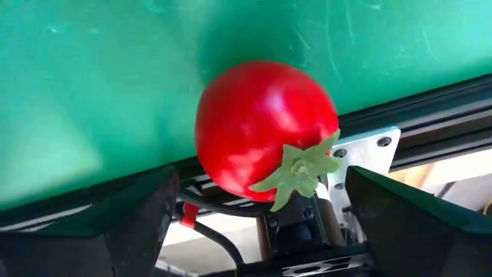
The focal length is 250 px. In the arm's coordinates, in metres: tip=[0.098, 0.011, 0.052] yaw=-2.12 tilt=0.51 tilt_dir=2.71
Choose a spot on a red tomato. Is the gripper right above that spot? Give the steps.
Red tomato: at (264, 131)
Going straight down, the gripper lands at: (255, 82)
Error right in the image ≈ -0.002 m
Error up in the image ≈ 0.020 m (measured parallel to the ground, though from here the point appears below the landing spot)
Image right, in the arm's axes = (cos(yaw), sin(yaw)) = (cos(-2.12), sin(-2.12)) = (-0.522, -0.853)
Image up, in the arm's axes = (-sin(yaw), cos(yaw)) = (0.853, -0.522)
Move = error right * image right + error up * image up = -0.002 * (-0.522, -0.853) + 0.020 * (0.853, -0.522) = (0.018, -0.009) m
Target = tip + move = (0.098, 0.011) + (0.018, -0.009) = (0.116, 0.002) m
Distance to move = sqrt(0.018^2 + (-0.009)^2) = 0.02012 m
Lined up (within 0.02 m)? 0.02012 >= 0.02, so no
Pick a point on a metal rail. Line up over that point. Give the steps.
Metal rail: at (400, 126)
Going straight down, the gripper lands at: (255, 82)
Error right in the image ≈ 0.109 m
Error up in the image ≈ -0.038 m
Image right, in the arm's axes = (cos(yaw), sin(yaw)) = (cos(-2.12), sin(-2.12)) = (-0.522, -0.853)
Image up, in the arm's axes = (-sin(yaw), cos(yaw)) = (0.853, -0.522)
Move = error right * image right + error up * image up = 0.109 * (-0.522, -0.853) + (-0.038) * (0.853, -0.522) = (-0.089, -0.073) m
Target = tip + move = (0.098, 0.011) + (-0.089, -0.073) = (0.009, -0.062) m
Distance to move = sqrt((-0.089)^2 + (-0.073)^2) = 0.115 m
Lined up already (within 0.02 m)? 0.115 >= 0.02, so no
